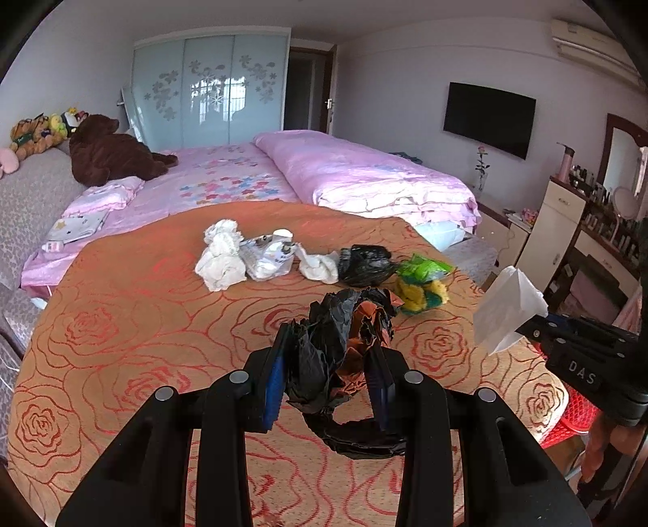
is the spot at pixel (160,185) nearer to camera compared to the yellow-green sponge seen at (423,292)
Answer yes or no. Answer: No.
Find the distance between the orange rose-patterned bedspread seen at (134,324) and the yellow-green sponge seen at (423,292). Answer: 29.8 cm.
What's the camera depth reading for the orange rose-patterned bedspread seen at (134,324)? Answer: 19.1 cm.
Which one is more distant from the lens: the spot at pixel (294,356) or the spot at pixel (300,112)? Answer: The spot at pixel (300,112).
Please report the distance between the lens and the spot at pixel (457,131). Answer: 178.9 cm.
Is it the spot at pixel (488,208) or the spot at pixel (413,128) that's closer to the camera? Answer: The spot at pixel (488,208).
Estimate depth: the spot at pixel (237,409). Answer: 6.2 cm.
